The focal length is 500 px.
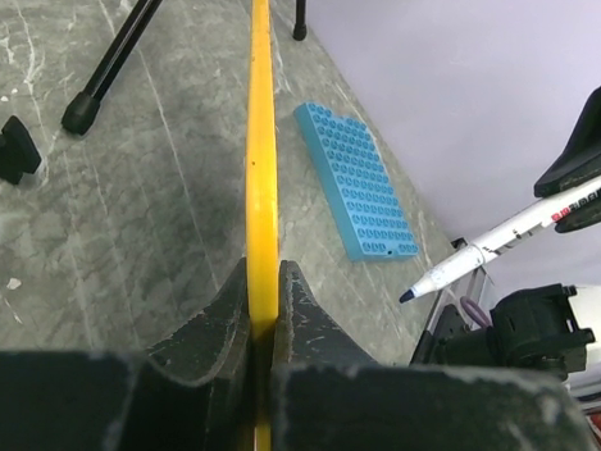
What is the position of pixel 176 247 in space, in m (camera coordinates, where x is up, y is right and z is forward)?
(-0.016, -0.088, 0.355)

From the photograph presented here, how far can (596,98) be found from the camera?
22.3 cm

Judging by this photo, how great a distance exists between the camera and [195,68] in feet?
1.543

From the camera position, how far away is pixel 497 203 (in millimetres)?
760

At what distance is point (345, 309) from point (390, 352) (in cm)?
7.1

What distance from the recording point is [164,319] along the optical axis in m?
0.321

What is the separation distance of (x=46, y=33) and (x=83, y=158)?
10.4cm

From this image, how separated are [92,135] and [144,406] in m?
0.342

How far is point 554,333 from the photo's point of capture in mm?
466

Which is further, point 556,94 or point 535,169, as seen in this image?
point 535,169

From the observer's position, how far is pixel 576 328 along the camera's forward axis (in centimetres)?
46.2

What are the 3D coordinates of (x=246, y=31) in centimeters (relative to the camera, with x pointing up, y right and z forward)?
(22.8, -6.3, 58.1)

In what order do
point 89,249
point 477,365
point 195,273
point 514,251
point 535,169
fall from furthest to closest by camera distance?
1. point 514,251
2. point 535,169
3. point 477,365
4. point 195,273
5. point 89,249

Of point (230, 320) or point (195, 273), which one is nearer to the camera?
point (230, 320)

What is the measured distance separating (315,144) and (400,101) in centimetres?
26.4

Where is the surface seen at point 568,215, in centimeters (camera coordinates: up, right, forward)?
(0.4, 10.2, 19.1)

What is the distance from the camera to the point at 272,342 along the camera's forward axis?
8.6cm

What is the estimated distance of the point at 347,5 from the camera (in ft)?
2.433

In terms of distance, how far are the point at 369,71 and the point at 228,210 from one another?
17.56 inches

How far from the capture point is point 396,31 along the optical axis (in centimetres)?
72.8

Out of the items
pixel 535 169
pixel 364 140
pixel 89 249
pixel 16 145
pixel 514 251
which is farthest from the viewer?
pixel 514 251

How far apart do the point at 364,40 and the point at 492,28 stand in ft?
0.597

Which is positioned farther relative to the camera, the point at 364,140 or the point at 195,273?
the point at 364,140
